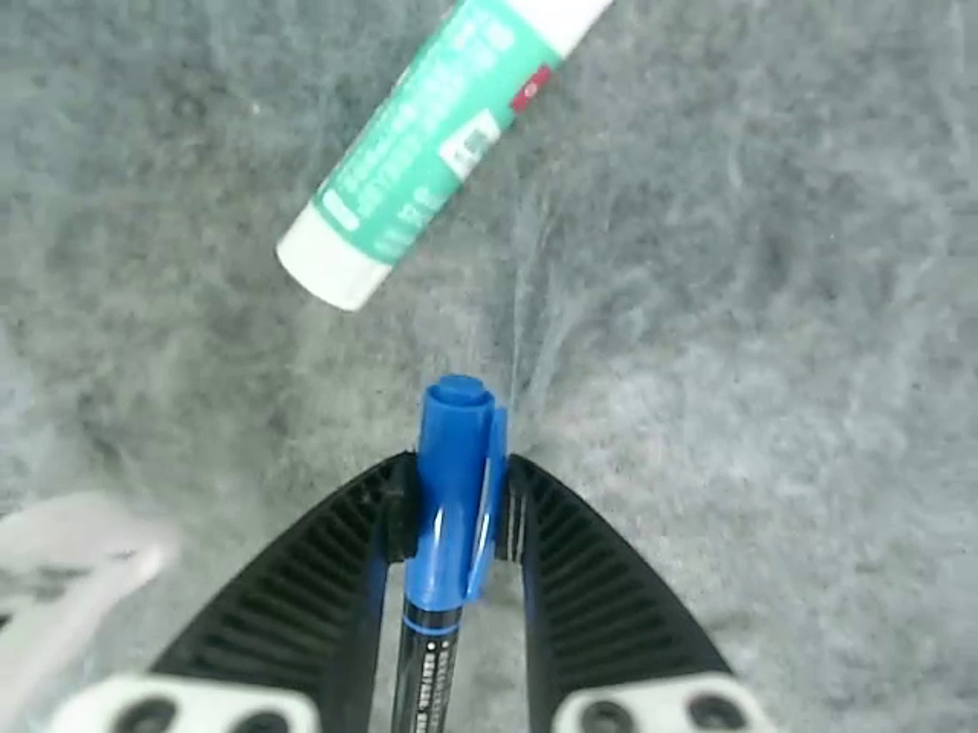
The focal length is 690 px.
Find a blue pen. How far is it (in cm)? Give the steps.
Location: (463, 423)
Edges: (418, 553), (491, 560)
Apparent size = sqrt((491 - 418)^2 + (560 - 553)^2) = 73 px
Physical size ≈ 1.4 cm
Distance = focal length * physical size / apparent size = 690 * 1.4 / 73 = 13.2 cm
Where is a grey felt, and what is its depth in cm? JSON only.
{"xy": [705, 271], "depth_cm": 14.2}
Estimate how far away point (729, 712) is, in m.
0.075
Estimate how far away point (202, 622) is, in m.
0.087
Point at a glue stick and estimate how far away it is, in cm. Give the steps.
Location: (494, 52)
Edges: (393, 91), (478, 160)
Apparent size = sqrt((478 - 393)^2 + (160 - 91)^2) = 109 px
Physical size ≈ 1.8 cm
Distance = focal length * physical size / apparent size = 690 * 1.8 / 109 = 11.4 cm
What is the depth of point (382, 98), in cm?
13.2
